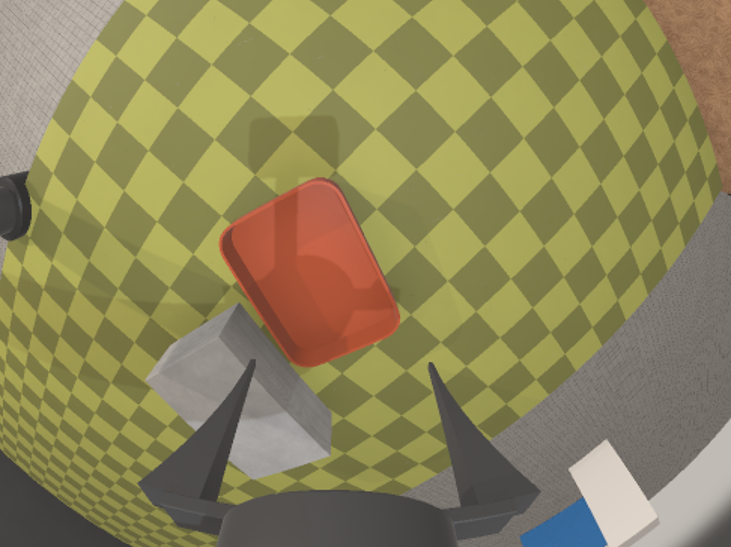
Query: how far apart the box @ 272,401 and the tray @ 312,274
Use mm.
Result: 133 mm
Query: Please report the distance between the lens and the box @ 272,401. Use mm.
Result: 303 mm
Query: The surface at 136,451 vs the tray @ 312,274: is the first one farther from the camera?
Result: Yes
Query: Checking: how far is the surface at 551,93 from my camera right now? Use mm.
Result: 282 mm
